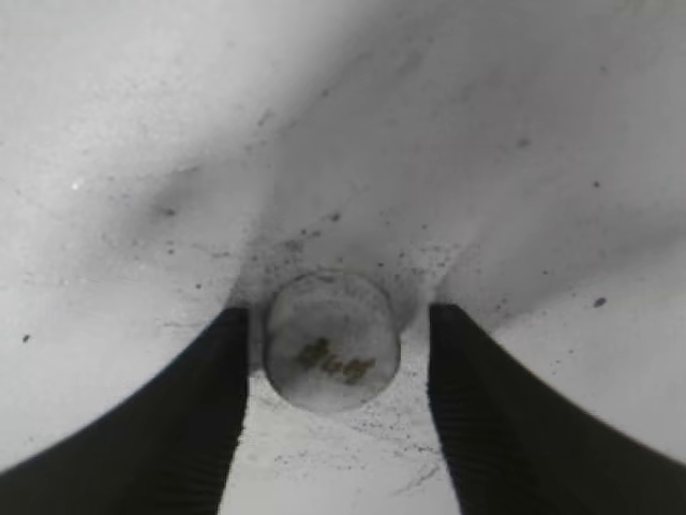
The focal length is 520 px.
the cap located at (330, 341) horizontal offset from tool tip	left 0.002 m
